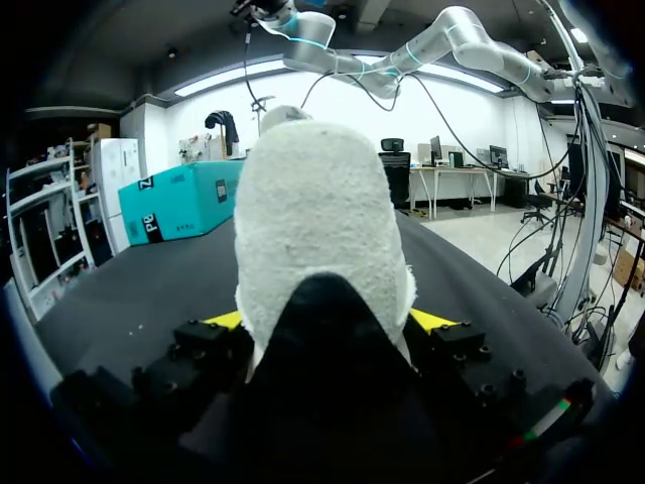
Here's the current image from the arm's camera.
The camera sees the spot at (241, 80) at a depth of 2551 millimetres.
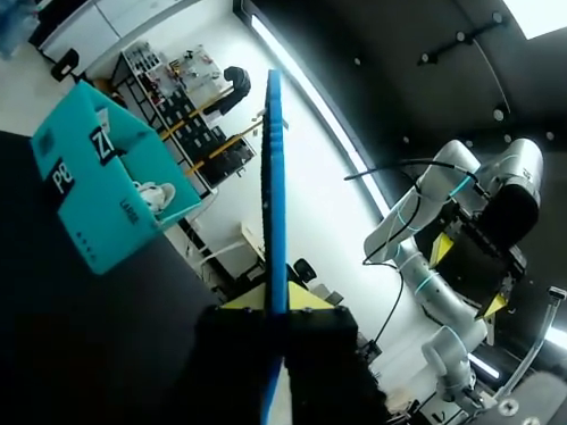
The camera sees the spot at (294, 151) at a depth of 3212 millimetres.
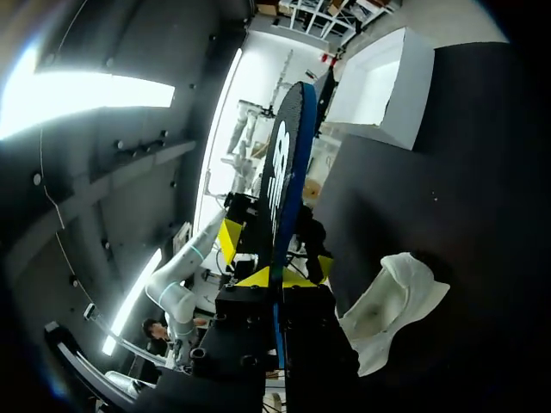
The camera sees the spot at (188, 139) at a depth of 4235 millimetres.
